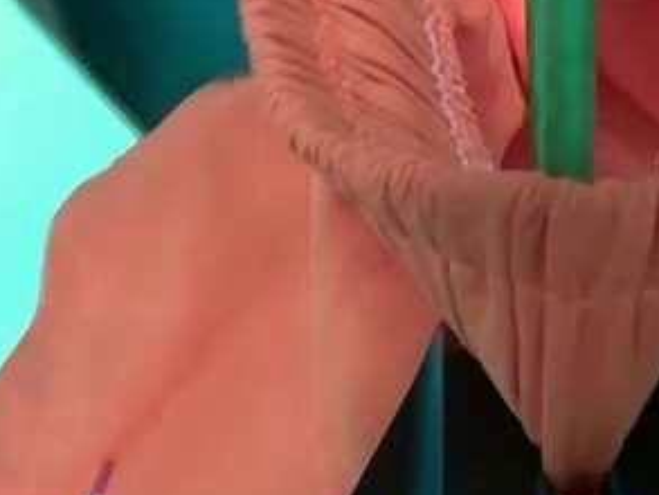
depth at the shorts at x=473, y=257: 6.2 centimeters
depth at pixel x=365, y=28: 8.9 centimeters
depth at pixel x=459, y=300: 6.5 centimeters
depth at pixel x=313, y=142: 7.2 centimeters
